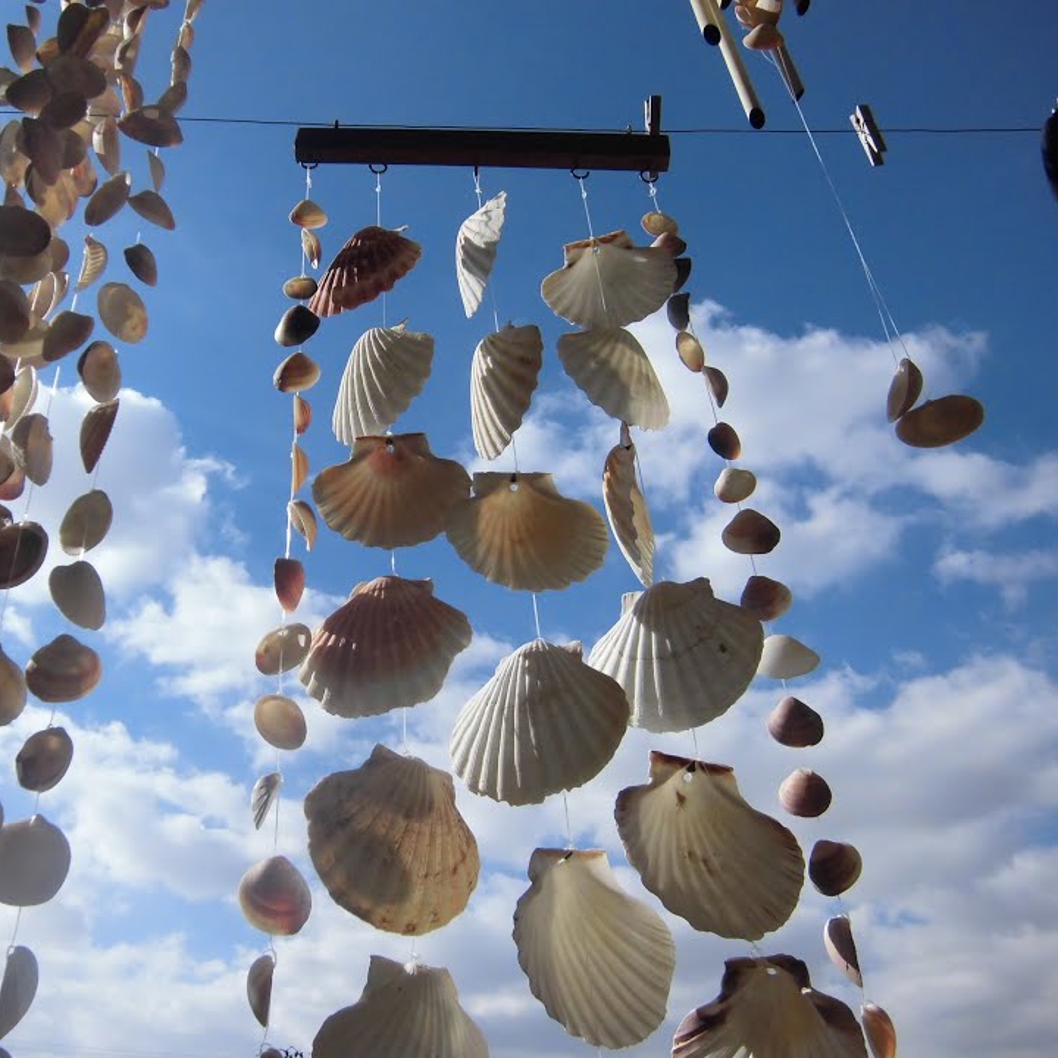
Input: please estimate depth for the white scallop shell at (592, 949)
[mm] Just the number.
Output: 641
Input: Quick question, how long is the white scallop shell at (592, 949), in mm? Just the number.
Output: 105
